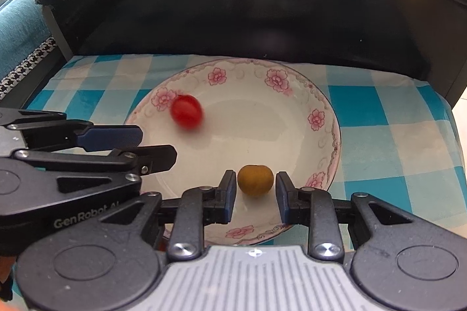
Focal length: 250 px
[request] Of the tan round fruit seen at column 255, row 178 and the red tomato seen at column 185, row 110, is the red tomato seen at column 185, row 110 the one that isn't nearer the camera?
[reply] yes
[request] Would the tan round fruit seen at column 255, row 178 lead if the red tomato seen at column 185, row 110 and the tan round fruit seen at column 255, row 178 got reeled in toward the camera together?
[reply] yes
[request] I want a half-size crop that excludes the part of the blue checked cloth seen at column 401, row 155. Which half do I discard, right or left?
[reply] right
